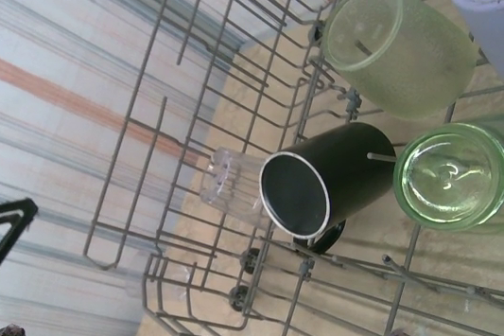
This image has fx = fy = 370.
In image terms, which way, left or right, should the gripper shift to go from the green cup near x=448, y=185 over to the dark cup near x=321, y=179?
Left.
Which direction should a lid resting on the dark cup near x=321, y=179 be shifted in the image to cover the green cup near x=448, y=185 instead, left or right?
Right.
